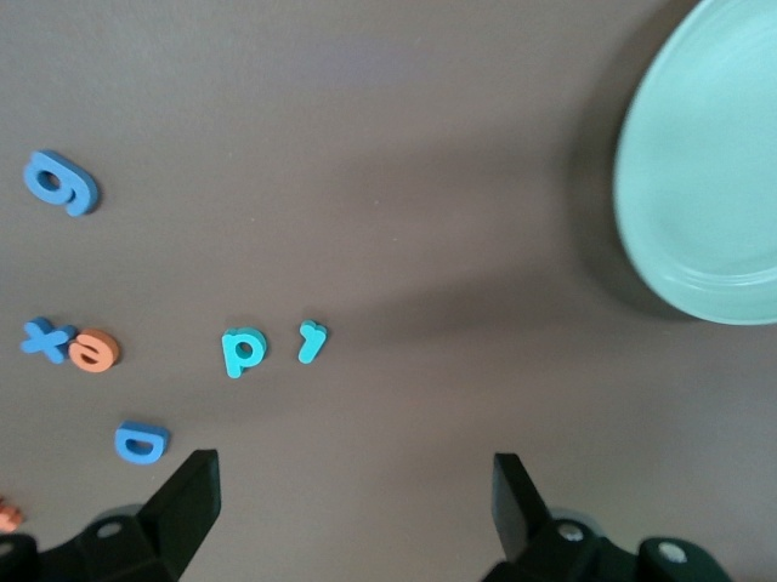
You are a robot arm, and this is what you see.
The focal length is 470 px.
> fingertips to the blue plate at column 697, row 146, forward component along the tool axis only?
approximately 10.5 cm
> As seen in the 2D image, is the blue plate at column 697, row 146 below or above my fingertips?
above
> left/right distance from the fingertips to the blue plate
18.0 cm to the right
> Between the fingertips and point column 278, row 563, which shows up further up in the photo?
the fingertips
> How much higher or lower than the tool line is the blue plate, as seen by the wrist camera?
12.9 cm up
